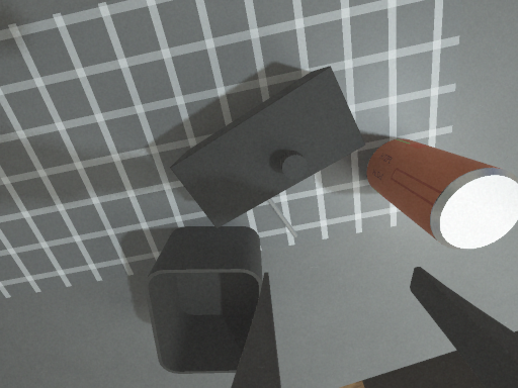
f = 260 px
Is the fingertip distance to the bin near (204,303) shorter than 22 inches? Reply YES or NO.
YES
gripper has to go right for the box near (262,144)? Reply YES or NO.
NO
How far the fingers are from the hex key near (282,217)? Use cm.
17 centimetres
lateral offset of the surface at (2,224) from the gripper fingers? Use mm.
Left: 346 millimetres
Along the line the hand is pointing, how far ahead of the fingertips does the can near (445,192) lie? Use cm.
5 centimetres
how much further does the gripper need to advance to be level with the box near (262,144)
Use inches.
4 inches
